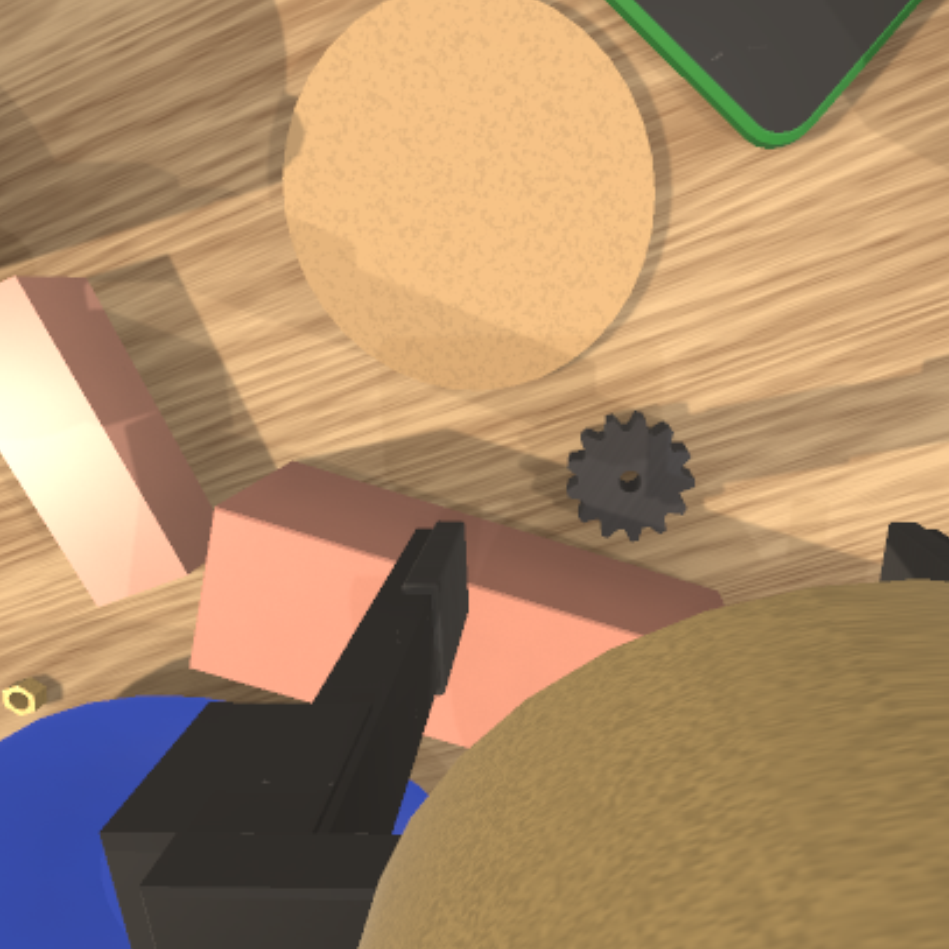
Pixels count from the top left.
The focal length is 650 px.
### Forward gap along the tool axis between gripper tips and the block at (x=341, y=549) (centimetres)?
Roughly 1.3 centimetres.

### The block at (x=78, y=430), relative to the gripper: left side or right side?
I'd say left.

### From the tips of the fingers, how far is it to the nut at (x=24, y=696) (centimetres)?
21.1 centimetres, roughly.

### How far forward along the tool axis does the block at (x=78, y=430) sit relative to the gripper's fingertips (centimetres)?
Roughly 3.4 centimetres ahead of the tips.

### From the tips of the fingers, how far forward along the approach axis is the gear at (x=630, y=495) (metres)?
0.041 metres ahead.

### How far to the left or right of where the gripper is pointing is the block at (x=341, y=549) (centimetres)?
7.0 centimetres left, roughly.

